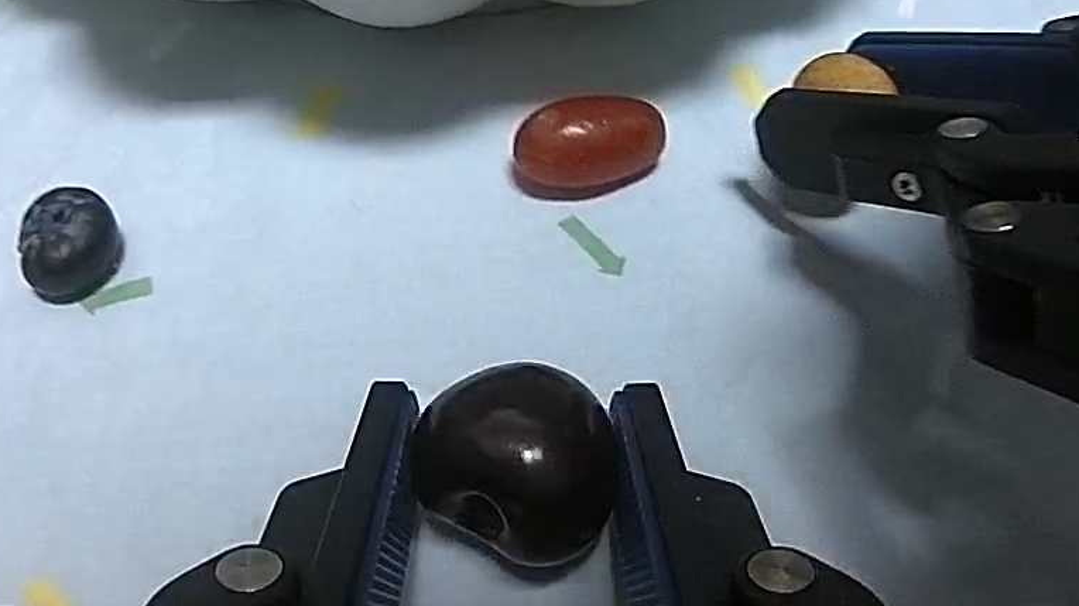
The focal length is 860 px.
<question>If the camera were level and pointing due south, would the blueberry be toward the east or west? Return JSON.</question>
<answer>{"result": "east"}</answer>
<question>If the camera image were flipped horizontally, on which side of the blueberry would the dark plum appear, left or right? Return JSON.</question>
<answer>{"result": "left"}</answer>
<question>Scanning the photo from top to bottom, do you reach the blueberry before the red grape tomato at [588, 143]? Return JSON.</question>
<answer>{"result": "no"}</answer>
<question>A gripper starting at the camera moves straight at a fixed speed. Which of the red grape tomato at [588, 143] or the dark plum takes less time to reach? Return JSON.</question>
<answer>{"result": "the dark plum"}</answer>
<question>Under the convention that brightness falls off with distance from the lens in a depth image, which object shows up more brightly, the dark plum or the red grape tomato at [588, 143]? Return JSON.</question>
<answer>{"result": "the dark plum"}</answer>
